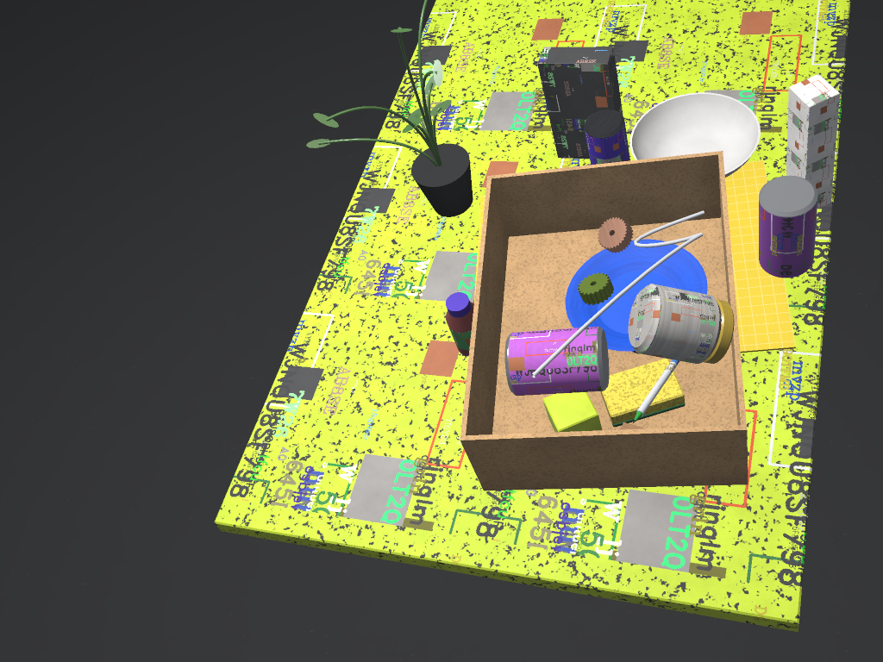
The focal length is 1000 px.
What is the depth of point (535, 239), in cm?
138.8
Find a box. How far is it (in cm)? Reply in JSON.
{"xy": [577, 92], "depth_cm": 136.2}
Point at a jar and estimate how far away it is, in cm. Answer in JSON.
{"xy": [680, 325], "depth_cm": 106.4}
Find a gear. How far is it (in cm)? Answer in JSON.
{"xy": [615, 234], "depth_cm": 128.3}
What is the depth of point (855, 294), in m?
2.245
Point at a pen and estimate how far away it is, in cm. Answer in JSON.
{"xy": [655, 390], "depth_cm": 114.7}
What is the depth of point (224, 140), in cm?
315.1
